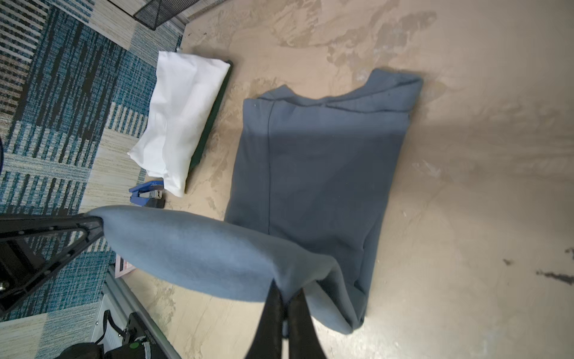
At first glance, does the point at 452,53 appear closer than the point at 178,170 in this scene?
Yes

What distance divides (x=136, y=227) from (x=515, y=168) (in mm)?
310

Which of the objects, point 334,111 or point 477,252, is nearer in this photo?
point 477,252

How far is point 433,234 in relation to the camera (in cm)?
18.9

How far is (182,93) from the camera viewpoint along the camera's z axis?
412 mm

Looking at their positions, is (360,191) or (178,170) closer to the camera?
(360,191)

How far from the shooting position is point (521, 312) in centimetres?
15.2

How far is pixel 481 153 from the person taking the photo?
0.592 ft

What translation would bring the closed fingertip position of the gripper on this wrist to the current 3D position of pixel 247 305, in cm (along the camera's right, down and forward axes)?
(-5.1, 12.4, 19.9)

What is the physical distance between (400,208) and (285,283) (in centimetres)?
17.1

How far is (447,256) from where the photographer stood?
0.594ft

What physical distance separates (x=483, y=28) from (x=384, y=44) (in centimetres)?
9.0

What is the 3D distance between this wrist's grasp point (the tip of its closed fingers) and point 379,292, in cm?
16.0

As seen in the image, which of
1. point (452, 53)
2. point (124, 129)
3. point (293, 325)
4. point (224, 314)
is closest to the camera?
point (293, 325)

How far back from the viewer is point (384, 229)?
0.213m

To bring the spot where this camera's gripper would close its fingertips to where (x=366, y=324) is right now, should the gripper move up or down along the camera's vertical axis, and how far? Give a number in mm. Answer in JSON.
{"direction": "down", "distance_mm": 91}

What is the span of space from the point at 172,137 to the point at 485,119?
0.444m

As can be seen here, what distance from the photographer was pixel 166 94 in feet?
1.492

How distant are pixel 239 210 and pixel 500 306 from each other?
296 mm

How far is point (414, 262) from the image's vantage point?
19.4cm

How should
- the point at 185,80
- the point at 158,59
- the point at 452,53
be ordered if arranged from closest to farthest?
the point at 452,53
the point at 185,80
the point at 158,59

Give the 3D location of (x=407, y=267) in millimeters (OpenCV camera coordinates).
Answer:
(121, 81, 196)

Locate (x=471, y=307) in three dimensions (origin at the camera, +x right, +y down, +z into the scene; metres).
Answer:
(0.156, 0.101, 0.167)

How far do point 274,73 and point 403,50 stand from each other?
0.638 ft

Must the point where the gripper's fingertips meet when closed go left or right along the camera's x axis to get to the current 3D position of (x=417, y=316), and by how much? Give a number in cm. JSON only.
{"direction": "right", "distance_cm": 12.5}

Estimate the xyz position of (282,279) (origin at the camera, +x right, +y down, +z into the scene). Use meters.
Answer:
(-0.001, 0.042, 0.088)

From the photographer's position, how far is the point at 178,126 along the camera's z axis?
379mm
